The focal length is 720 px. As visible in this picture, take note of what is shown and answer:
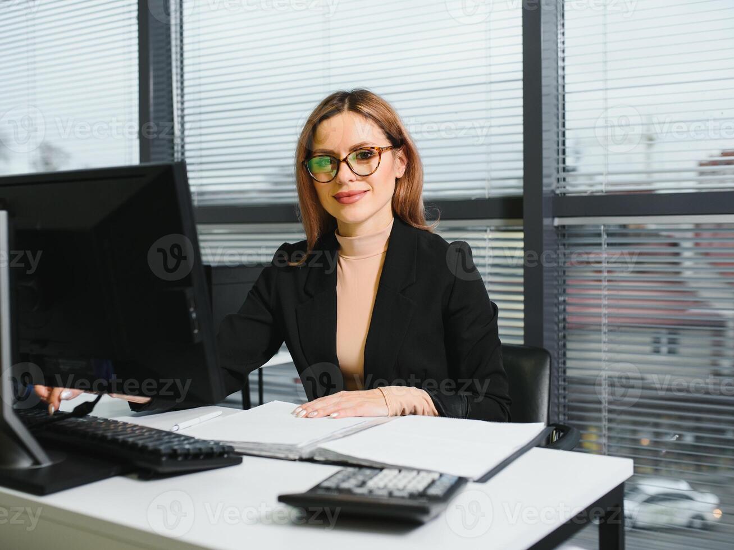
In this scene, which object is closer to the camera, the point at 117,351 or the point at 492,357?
the point at 117,351

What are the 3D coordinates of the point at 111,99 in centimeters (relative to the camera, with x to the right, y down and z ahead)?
(-122, -84, 344)

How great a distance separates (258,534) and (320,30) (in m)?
2.50

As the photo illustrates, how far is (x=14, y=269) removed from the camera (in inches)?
40.0

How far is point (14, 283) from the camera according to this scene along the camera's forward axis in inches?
39.8

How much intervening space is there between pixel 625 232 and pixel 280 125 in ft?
4.81

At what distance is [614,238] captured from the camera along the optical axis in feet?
7.84

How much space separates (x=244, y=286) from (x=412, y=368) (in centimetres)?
117

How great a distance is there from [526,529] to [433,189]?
6.48 feet

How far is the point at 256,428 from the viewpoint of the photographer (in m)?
1.21

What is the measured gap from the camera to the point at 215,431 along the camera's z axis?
3.97 feet

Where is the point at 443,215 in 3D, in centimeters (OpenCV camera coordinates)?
(28, -22, 264)

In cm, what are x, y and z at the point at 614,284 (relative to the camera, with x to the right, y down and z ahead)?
(82, 3, 239)

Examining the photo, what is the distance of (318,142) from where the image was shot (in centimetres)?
173

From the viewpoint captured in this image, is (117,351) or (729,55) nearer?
(117,351)

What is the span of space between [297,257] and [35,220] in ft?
2.87

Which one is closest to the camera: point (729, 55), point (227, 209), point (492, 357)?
point (492, 357)

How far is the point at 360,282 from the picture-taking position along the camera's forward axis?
176 centimetres

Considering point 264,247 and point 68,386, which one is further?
point 264,247

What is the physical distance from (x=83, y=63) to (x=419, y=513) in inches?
132

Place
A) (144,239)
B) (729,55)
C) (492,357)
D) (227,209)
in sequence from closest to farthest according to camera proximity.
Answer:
(144,239) → (492,357) → (729,55) → (227,209)

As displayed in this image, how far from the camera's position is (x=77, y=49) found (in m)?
3.54

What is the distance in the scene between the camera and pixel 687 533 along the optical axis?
226 centimetres
